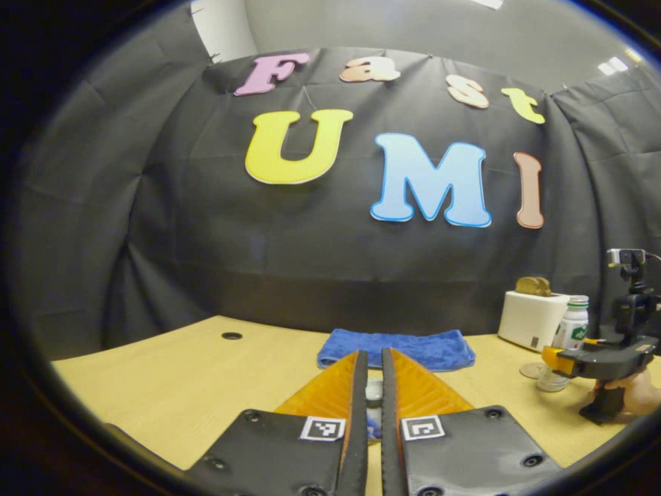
deeper object, the spot at pixel <555, 267> vs the spot at pixel <448, 103>: the spot at pixel <448, 103>
depth of the spot at pixel <492, 322>: 0.597 m
Euclidean distance the spot at pixel <427, 305> to the spot at pixel <492, 322>: 0.243 m
